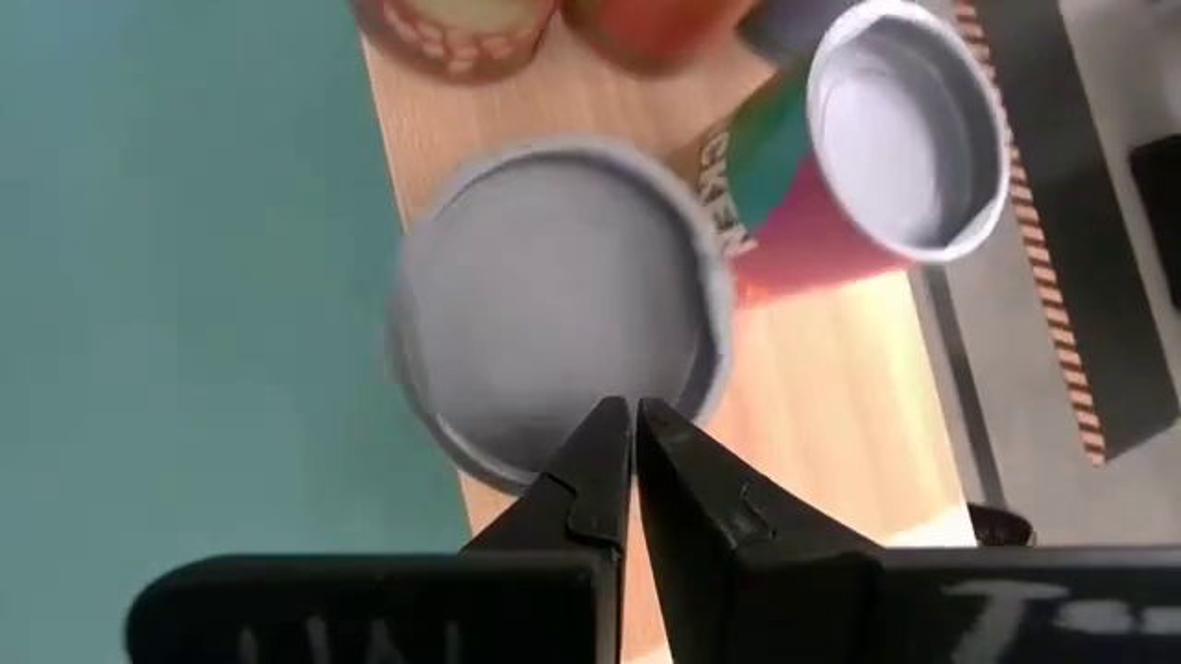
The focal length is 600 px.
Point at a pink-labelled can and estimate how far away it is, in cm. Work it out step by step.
Pixel: (846, 176)
Endpoints: (798, 69), (910, 264)
Size in the image = sqrt((910 - 798)**2 + (264 - 69)**2) = 225 px
Actual size ~ 5.3 cm
Depth = focal length * actual size / size in the image = 600 * 5.3 / 225 = 14.1 cm
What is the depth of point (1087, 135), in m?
1.915
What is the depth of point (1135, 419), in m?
1.821
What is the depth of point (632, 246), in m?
0.138
